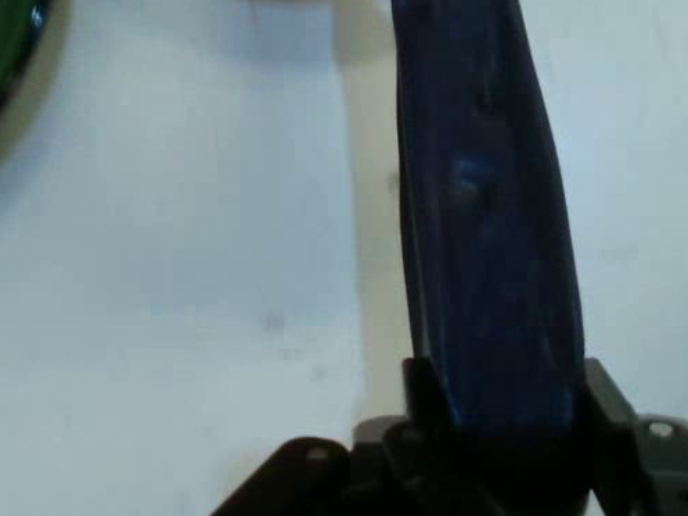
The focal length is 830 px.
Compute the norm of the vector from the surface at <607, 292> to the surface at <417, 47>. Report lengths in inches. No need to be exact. 7 in
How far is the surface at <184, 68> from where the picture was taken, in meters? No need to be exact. 0.33 m
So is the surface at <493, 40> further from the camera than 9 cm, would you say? Yes
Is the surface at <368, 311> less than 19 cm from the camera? No
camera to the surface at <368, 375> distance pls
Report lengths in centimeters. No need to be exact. 32 cm
